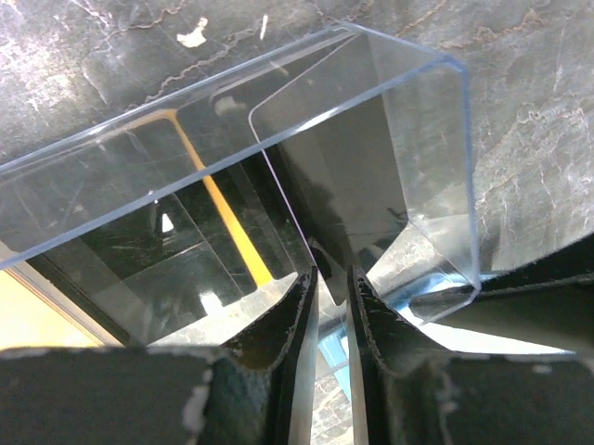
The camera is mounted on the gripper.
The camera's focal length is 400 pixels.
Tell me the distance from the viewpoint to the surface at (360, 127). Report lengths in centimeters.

16 centimeters or so.

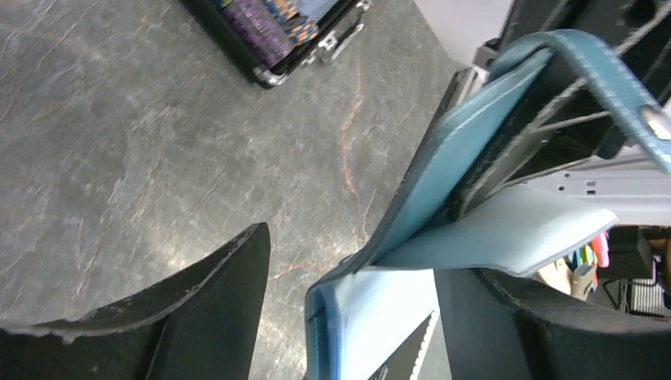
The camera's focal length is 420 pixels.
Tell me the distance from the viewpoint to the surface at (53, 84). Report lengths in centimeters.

31 centimeters or so.

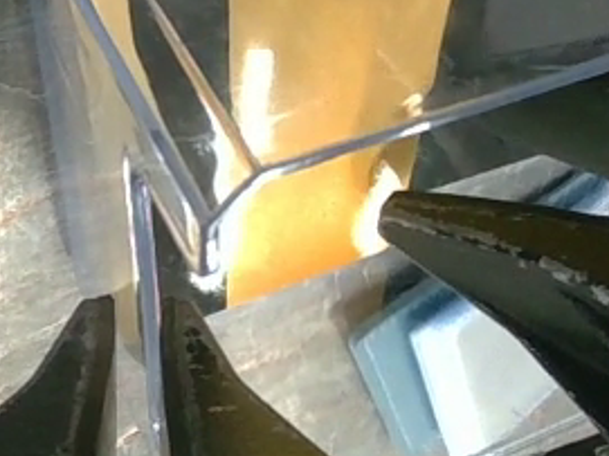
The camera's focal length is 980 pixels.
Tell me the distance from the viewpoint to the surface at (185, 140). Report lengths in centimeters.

13 centimeters or so.

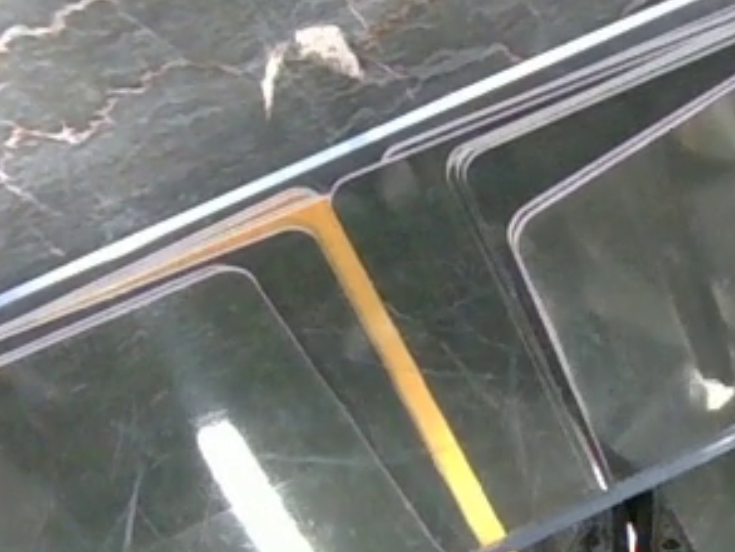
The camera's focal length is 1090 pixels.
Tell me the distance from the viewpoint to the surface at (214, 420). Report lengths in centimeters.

13 centimeters or so.

